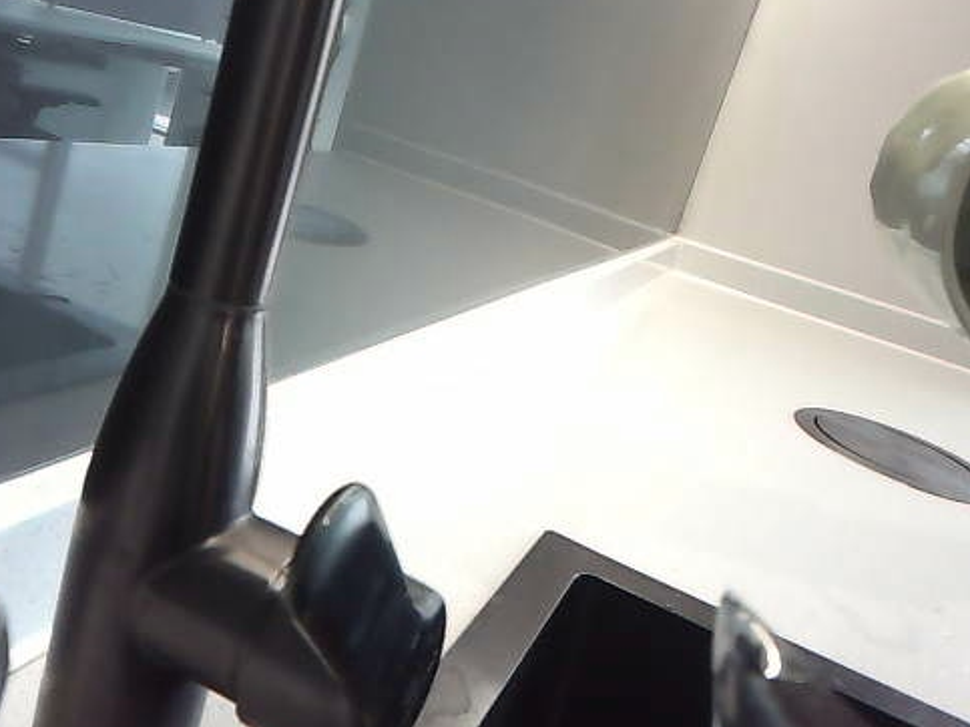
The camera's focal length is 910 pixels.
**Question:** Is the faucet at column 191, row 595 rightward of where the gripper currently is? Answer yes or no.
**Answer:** No.

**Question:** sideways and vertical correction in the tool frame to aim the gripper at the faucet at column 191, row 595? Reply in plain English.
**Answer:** Move 4.9 cm left and 8.8 cm down.

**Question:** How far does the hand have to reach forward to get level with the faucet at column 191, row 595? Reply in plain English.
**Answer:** Roughly 8.1 cm ahead of the tips.

